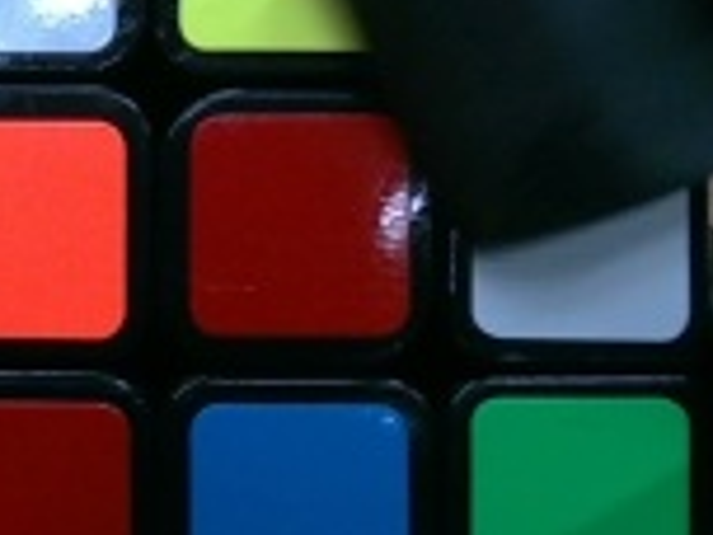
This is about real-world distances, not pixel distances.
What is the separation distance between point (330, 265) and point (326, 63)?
1.5 cm

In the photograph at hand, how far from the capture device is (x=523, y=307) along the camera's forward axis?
8.1cm

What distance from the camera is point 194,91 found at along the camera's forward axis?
0.251ft

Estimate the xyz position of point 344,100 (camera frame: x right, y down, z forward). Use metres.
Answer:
(-0.001, -0.012, 0.077)

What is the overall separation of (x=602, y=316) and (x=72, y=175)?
0.041 meters

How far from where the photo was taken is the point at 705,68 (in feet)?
0.279

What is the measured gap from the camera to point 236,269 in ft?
0.253

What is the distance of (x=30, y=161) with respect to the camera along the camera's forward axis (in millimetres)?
73

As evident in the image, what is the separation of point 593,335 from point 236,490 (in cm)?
2.9

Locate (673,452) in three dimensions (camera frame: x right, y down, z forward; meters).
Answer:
(0.023, 0.014, 0.082)

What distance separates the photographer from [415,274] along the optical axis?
3.11 inches

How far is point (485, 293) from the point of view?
0.080 m

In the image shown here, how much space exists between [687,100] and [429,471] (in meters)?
0.035

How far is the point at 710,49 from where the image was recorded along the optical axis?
85mm

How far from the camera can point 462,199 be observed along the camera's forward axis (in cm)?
7.7

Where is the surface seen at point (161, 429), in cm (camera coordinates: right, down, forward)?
(-1.5, 1.2, 7.6)
